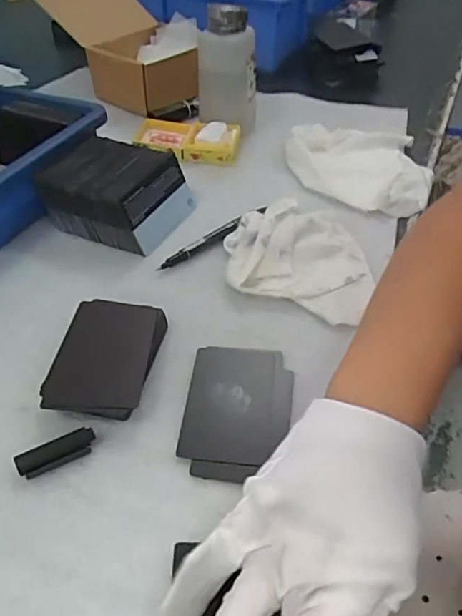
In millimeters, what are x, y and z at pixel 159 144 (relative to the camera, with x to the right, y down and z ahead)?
(-77, -176, 581)

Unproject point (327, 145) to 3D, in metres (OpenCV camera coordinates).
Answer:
(0.100, -0.167, 0.552)

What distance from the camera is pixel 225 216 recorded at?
47.7 centimetres

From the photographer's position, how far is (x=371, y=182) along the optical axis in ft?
1.692

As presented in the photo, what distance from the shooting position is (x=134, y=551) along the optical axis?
0.270 meters

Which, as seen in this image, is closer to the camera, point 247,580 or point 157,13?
point 247,580

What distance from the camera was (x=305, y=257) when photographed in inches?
16.94

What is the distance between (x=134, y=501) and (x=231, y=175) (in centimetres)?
34.5

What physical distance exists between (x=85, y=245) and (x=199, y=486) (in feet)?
0.818

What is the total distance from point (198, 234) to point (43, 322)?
0.145 metres

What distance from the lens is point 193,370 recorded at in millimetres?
360

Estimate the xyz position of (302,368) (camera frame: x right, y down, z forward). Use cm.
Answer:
(4.8, 4.1, 36.0)

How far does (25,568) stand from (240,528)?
0.363ft

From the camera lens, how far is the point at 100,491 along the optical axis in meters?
0.293

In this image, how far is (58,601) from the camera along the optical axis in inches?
9.95

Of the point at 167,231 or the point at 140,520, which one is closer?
the point at 140,520

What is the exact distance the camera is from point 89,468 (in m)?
0.304

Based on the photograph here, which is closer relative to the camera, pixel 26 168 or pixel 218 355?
pixel 218 355

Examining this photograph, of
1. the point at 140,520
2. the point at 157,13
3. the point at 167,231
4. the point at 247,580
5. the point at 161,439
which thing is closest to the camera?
the point at 247,580

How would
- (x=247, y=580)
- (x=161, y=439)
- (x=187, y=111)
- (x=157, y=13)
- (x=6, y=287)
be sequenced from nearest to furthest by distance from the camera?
1. (x=247, y=580)
2. (x=161, y=439)
3. (x=6, y=287)
4. (x=187, y=111)
5. (x=157, y=13)

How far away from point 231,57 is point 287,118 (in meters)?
0.109

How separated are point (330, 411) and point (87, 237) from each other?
0.917 ft

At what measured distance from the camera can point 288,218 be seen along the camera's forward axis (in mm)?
441
